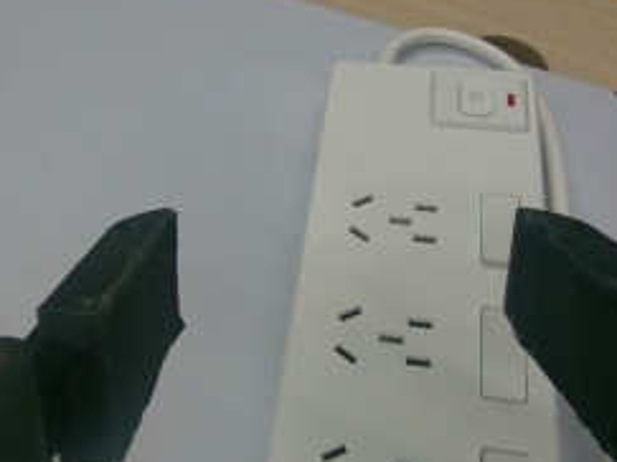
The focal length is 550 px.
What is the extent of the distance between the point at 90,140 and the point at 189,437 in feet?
0.479

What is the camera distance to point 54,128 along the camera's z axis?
0.263 meters

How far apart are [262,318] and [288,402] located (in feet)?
0.149

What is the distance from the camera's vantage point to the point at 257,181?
0.243 meters

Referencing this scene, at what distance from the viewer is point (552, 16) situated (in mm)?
307

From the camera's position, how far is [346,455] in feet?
0.546

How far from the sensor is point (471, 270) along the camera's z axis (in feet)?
0.626

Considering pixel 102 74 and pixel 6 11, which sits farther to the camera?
pixel 6 11

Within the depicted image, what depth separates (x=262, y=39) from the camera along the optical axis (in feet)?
0.925

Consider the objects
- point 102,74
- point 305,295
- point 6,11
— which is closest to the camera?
point 305,295

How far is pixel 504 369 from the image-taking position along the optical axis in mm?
175

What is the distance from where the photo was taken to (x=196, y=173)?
0.246 metres

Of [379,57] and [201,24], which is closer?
[379,57]

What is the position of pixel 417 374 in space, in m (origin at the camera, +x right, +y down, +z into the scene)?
(0.034, 0.045, 0.176)

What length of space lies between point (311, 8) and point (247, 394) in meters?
0.200

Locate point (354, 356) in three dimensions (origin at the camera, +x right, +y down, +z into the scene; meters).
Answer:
(0.015, 0.040, 0.180)

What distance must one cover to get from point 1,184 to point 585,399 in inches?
9.93

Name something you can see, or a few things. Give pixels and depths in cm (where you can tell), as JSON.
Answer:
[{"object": "white cord", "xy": [552, 148]}, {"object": "red light", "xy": [511, 100], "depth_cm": 22.0}]
